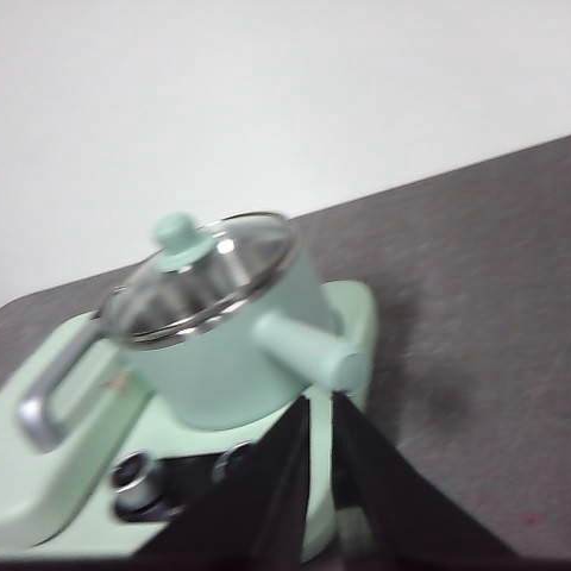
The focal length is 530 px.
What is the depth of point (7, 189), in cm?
91.0
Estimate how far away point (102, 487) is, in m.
0.37
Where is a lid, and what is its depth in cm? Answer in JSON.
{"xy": [212, 267], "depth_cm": 38.1}
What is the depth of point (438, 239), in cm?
59.2
